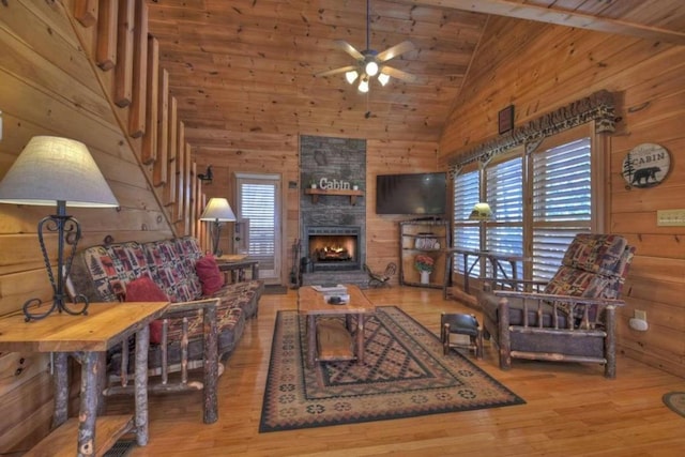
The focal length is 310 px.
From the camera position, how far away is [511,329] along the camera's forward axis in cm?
242

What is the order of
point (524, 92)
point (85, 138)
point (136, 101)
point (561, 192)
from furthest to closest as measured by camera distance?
point (524, 92)
point (561, 192)
point (136, 101)
point (85, 138)

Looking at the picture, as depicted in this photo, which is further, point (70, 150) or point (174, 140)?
point (174, 140)

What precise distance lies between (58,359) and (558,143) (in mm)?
4528

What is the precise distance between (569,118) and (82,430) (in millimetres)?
4357

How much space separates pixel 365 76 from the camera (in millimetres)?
3256

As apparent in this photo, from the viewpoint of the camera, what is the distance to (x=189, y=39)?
420 centimetres

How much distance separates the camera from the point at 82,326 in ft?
4.23

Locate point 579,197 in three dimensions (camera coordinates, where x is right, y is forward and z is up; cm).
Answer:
(243, 313, 32)

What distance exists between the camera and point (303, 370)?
2436 millimetres

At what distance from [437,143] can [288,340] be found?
4.93m

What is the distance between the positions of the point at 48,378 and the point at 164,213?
1.99 m

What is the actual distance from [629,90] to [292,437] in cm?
384

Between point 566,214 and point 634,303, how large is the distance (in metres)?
1.03

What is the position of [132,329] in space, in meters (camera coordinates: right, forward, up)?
(-0.92, 1.33, -0.44)

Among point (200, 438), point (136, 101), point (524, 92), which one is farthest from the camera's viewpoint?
point (524, 92)

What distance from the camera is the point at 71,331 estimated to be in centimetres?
124

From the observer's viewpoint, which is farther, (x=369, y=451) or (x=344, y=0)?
(x=344, y=0)

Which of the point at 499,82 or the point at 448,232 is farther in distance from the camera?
the point at 448,232

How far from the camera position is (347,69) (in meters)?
3.24

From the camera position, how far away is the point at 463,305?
4.50 metres

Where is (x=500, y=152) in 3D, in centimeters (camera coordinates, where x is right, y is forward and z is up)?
(225, 437, 108)

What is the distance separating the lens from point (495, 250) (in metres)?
4.52
